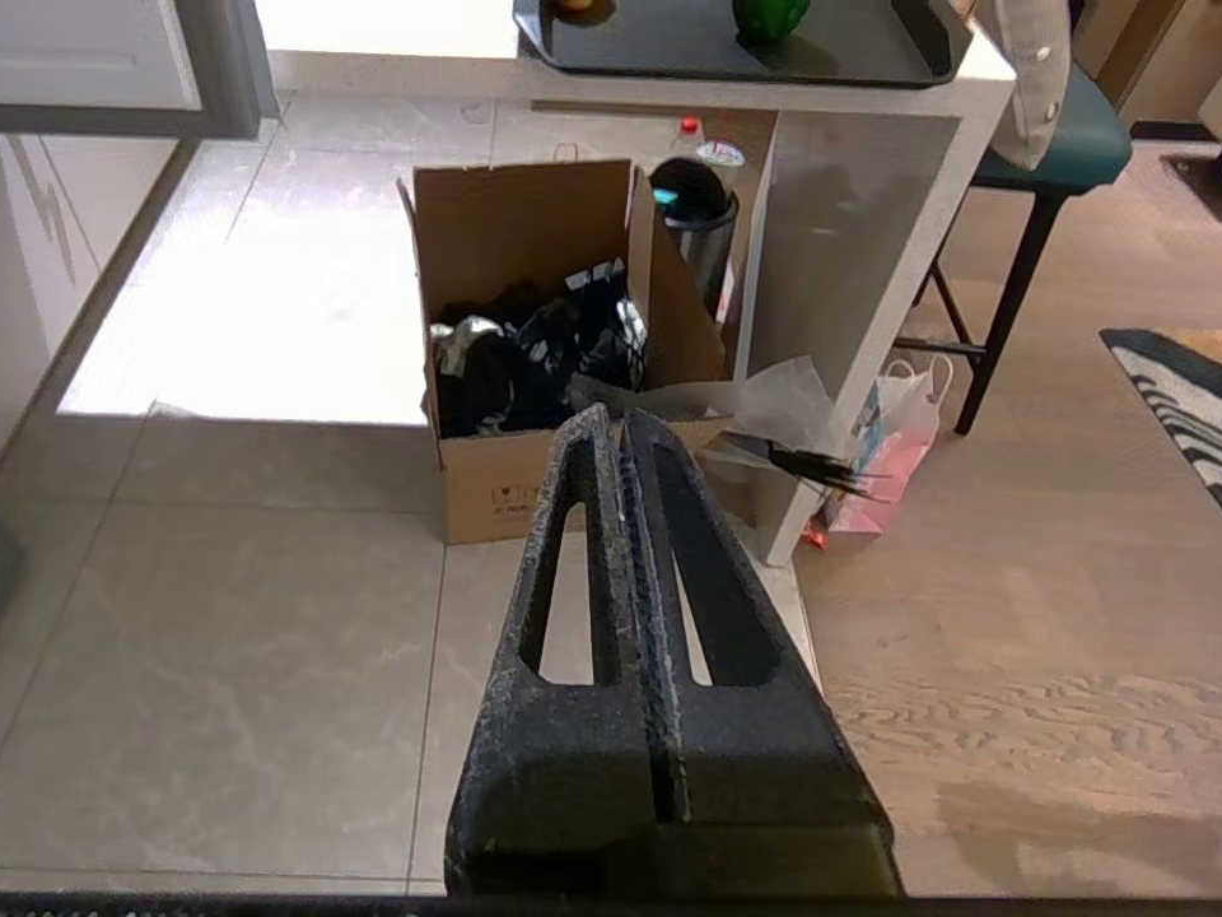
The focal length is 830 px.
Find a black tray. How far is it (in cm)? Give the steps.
Position in the image: (868, 42)
Edge pixels: (532, 43), (969, 43)
Size in the image = 969 - 532 = 437 px
Real size ~ 38.2 cm
Distance = focal length * real size / size in the image = 830 * 38.2 / 437 = 72.6 cm
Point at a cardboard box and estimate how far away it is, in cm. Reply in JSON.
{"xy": [518, 224], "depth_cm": 149.8}
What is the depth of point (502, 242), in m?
1.520
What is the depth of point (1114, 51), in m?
2.265
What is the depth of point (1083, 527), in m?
1.462
